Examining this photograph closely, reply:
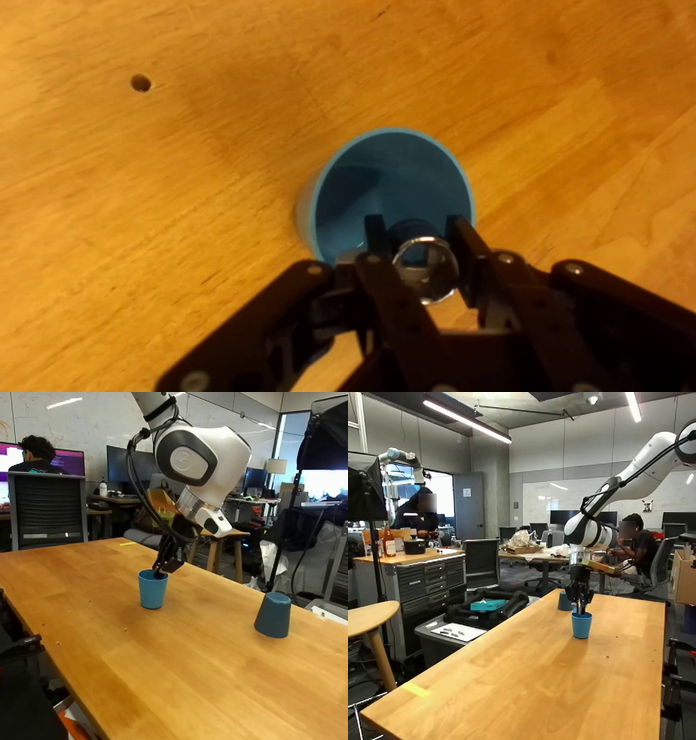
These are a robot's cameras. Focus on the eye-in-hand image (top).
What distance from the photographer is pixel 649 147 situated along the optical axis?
0.321 meters

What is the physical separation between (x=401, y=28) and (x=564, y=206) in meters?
0.175

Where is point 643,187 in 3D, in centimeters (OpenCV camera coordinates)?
(23.5, -0.8, 31.8)

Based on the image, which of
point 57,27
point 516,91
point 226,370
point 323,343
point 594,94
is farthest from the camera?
point 594,94

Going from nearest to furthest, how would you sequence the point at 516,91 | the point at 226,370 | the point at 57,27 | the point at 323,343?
1. the point at 226,370
2. the point at 323,343
3. the point at 57,27
4. the point at 516,91

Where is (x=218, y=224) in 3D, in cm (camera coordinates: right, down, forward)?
(-7.2, 1.5, 21.9)

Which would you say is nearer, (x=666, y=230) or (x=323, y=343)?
(x=323, y=343)

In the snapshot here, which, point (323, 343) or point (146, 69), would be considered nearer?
point (323, 343)

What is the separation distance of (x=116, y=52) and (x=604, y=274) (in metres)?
0.233

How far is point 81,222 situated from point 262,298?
0.145 metres

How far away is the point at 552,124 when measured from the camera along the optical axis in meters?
0.291

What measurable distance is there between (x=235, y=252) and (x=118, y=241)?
0.058 m

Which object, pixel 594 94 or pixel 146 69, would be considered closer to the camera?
pixel 146 69

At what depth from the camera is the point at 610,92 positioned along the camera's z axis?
30.9 cm

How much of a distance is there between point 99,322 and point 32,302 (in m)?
0.030

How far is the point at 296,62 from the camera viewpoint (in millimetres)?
232

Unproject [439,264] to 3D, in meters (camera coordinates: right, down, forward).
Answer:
(0.035, 0.026, 0.156)

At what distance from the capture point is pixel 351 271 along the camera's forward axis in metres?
0.128

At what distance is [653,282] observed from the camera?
320mm

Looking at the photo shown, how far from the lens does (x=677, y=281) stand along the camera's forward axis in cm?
32.7

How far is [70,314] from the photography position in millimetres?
197

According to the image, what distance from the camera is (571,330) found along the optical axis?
8.8 centimetres

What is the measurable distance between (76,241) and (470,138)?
23.7 centimetres
